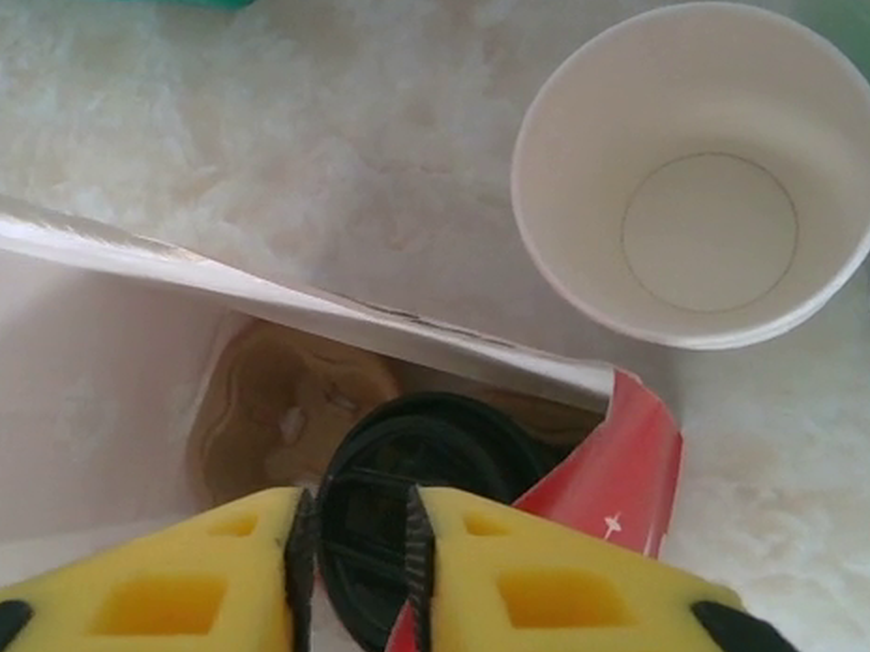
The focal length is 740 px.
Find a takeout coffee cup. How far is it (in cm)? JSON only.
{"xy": [705, 173], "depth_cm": 27.8}
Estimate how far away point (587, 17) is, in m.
0.36
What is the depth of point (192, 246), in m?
0.46
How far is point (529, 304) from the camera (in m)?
0.35
